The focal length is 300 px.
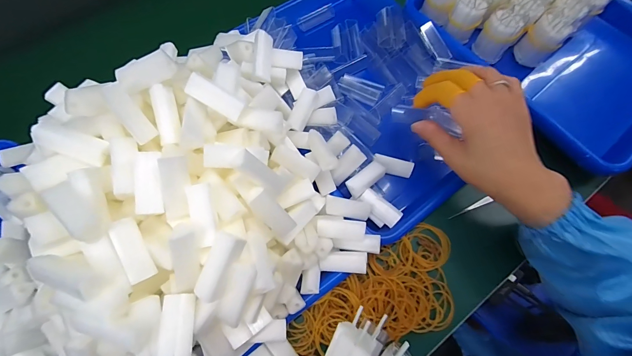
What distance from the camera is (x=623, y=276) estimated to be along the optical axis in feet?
0.792

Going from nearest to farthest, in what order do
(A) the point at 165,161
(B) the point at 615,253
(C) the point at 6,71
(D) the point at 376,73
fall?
1. (A) the point at 165,161
2. (B) the point at 615,253
3. (D) the point at 376,73
4. (C) the point at 6,71

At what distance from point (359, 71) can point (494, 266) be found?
29.1 centimetres

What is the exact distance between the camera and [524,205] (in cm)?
26.0

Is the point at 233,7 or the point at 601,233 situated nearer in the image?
the point at 601,233

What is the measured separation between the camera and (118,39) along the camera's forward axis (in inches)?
59.98

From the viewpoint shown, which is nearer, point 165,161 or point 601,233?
point 165,161

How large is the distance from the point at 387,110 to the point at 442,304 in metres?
0.231

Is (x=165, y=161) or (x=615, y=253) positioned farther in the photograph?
(x=615, y=253)

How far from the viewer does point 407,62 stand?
1.327ft

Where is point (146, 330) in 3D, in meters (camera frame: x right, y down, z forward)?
(-0.111, 0.100, 0.199)

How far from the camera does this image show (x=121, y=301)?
198 millimetres

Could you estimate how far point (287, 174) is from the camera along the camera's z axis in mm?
265

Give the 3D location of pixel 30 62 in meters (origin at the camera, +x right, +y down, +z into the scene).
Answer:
(-1.105, -0.447, 1.174)

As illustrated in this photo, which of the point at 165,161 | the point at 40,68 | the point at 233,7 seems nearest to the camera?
the point at 165,161

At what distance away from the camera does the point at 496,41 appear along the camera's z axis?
0.377 m

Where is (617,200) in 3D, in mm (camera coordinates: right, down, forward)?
(1226, 89, 1230)

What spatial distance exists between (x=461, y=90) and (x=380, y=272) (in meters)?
0.193

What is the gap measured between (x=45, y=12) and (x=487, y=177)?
5.348ft

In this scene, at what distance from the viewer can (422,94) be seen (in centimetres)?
30.7

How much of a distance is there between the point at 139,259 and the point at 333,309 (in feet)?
0.610

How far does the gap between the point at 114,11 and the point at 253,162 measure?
1.829 meters

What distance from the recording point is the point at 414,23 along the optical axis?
403mm
